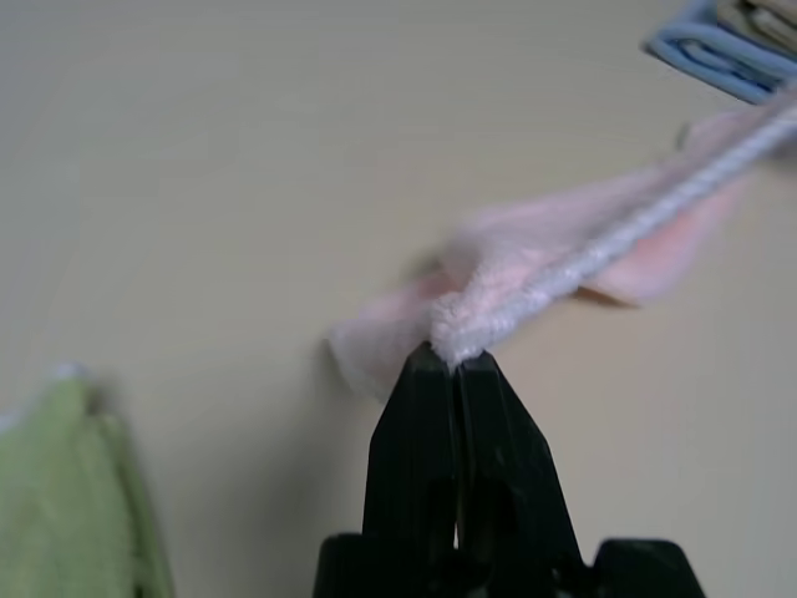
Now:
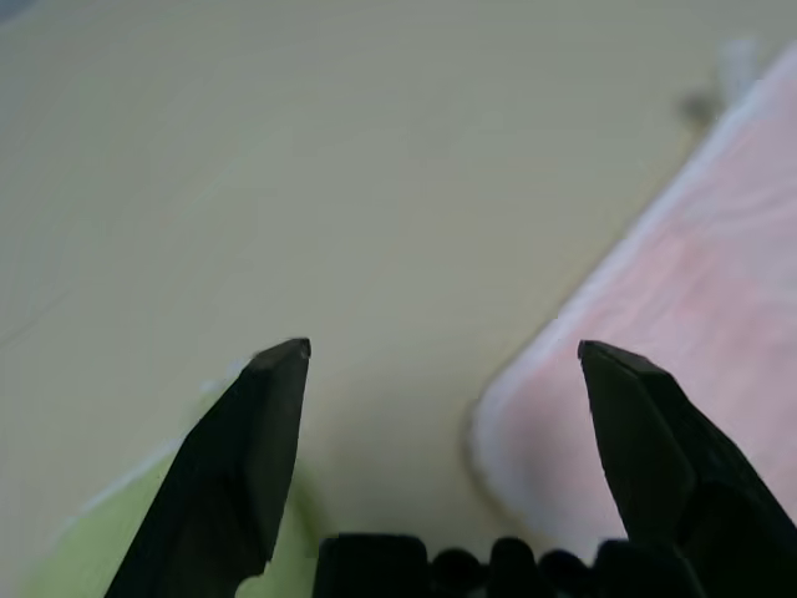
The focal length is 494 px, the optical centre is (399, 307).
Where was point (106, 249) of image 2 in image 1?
out of view
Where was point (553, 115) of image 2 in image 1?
[448, 193]
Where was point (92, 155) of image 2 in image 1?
out of view
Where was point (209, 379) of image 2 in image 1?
[52, 366]
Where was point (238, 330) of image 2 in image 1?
[97, 321]
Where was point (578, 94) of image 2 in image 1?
[472, 180]
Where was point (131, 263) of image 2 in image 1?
out of view
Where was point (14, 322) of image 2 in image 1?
out of view
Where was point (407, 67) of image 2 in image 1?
[332, 105]
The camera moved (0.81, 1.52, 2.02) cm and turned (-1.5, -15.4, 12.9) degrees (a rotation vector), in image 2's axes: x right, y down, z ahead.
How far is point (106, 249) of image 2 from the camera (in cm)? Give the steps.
Same point in image 1: out of view, so can't triangulate
Depth by eye ~ 35.7 cm
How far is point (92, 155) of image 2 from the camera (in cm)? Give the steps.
Same point in image 1: out of view, so can't triangulate
Depth by eye ~ 42.9 cm
